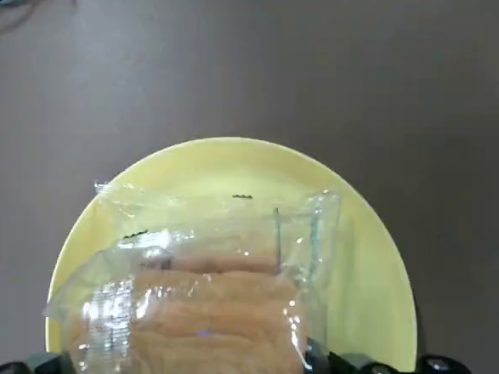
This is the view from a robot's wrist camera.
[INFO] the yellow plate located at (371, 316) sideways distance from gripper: 0.080 m right.
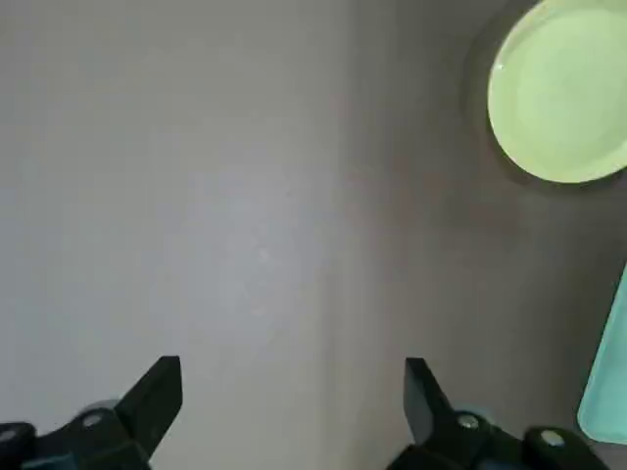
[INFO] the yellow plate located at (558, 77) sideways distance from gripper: 0.253 m right.
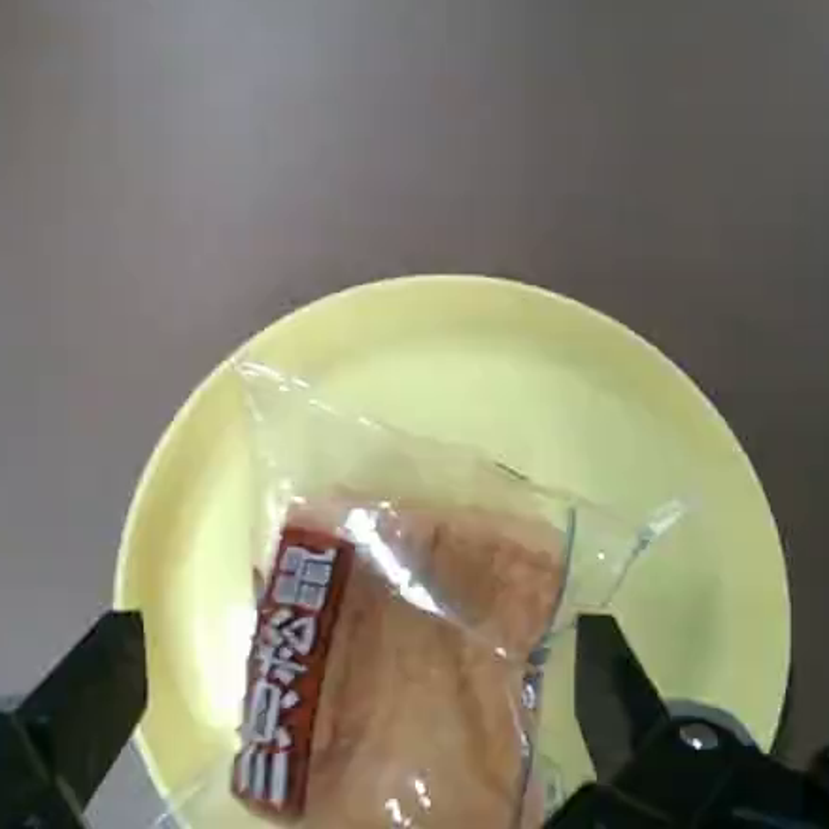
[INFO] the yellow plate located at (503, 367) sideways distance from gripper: 0.037 m right.
